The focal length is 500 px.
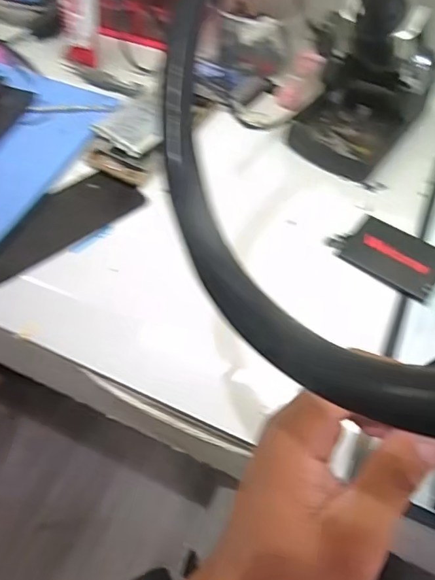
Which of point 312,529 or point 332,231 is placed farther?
point 332,231

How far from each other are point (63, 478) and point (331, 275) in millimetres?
894

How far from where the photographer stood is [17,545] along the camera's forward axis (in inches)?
41.28

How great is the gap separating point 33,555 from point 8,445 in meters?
0.231

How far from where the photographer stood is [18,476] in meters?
1.090

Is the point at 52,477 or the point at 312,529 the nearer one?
the point at 312,529

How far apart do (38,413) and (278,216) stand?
889 millimetres

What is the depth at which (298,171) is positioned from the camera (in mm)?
487

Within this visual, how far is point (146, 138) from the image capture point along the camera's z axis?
49.3 centimetres

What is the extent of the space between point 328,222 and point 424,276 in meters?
0.095

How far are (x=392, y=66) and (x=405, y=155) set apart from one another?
0.327 feet

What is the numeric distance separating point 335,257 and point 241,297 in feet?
0.900

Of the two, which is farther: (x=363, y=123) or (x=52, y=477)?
(x=52, y=477)

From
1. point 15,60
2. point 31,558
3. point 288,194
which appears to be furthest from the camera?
point 31,558

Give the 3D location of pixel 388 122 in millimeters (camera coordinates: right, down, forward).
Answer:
(166, -162, 475)

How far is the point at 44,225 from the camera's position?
1.548 ft

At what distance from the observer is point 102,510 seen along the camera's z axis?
1.068m

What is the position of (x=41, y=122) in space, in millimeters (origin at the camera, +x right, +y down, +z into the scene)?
(-182, -174, 511)

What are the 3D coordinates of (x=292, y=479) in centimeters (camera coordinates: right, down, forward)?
(3.1, 7.9, 21.0)

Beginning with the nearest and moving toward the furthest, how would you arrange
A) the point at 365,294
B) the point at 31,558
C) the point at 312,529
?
the point at 312,529
the point at 365,294
the point at 31,558

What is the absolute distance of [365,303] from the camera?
40.7cm

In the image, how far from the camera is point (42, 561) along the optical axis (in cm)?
104.6

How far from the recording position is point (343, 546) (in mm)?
201
